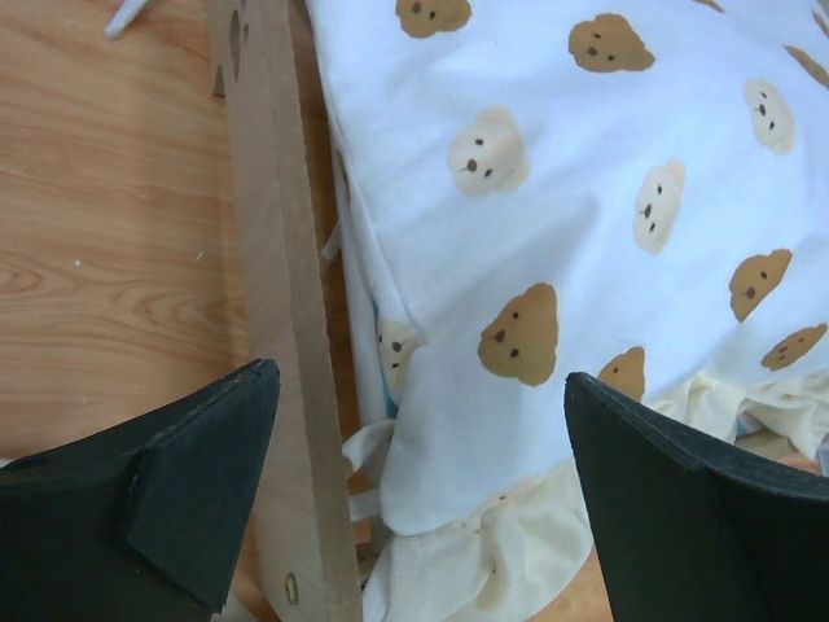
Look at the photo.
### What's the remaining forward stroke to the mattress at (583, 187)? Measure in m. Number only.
0.09

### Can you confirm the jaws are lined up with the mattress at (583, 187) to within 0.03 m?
No.

